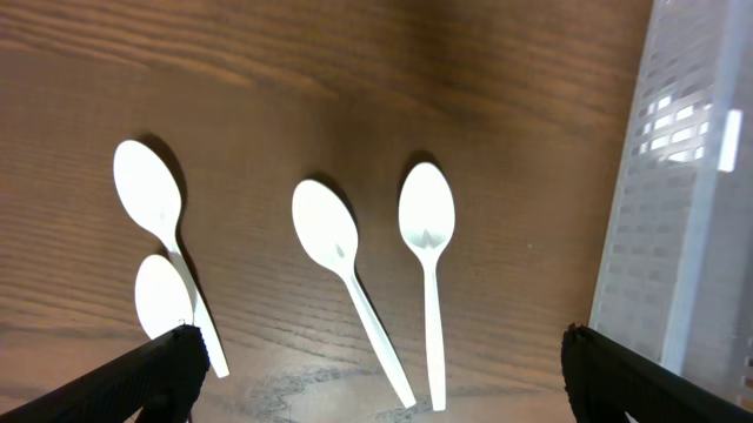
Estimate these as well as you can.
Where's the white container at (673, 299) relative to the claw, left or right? Right.
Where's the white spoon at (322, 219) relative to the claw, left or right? Left.
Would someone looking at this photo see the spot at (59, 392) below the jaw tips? Yes.
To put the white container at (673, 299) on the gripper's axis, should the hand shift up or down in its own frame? Down.
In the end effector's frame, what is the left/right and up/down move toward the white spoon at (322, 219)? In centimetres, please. Left: 3.7 cm; down: 4.3 cm.
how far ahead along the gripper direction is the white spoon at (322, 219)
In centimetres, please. 15.3 cm.
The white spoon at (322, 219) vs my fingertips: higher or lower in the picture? Higher.
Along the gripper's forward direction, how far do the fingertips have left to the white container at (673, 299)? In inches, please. 3.2 in.
